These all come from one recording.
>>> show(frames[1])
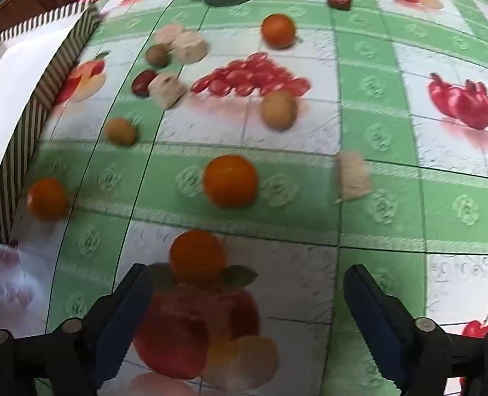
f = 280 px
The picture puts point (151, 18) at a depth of 0.279 m.
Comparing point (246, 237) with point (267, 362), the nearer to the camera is point (267, 362).
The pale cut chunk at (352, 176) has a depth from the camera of 0.149 m.
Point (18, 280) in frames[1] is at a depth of 0.176 m.
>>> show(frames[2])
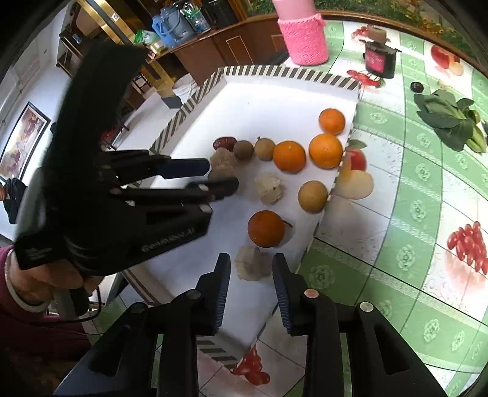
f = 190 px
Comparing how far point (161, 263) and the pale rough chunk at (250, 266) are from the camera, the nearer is the pale rough chunk at (250, 266).
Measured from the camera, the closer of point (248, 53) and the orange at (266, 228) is the orange at (266, 228).
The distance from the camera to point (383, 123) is 0.169 m.
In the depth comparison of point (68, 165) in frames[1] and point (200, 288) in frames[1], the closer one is point (200, 288) in frames[1].
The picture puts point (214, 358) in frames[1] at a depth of 0.142 m.
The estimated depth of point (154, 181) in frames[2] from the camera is 0.241 m.
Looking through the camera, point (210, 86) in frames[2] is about 0.251 m away.
